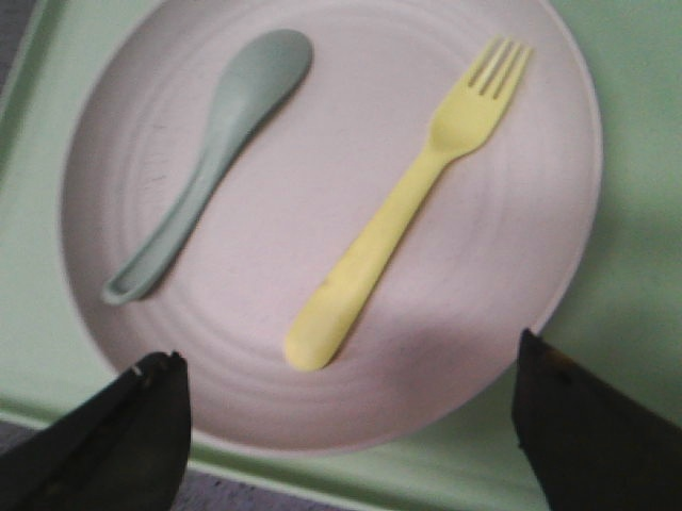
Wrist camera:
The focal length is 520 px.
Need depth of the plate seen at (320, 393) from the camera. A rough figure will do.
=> 21 cm.
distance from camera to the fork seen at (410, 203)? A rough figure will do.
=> 22 cm.
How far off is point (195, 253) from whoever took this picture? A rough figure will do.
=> 25 cm.
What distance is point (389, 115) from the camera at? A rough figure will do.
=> 24 cm.
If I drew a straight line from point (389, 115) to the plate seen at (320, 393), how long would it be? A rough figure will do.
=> 13 cm.
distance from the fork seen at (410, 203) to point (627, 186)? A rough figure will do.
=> 9 cm.
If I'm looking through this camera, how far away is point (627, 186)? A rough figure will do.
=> 21 cm.
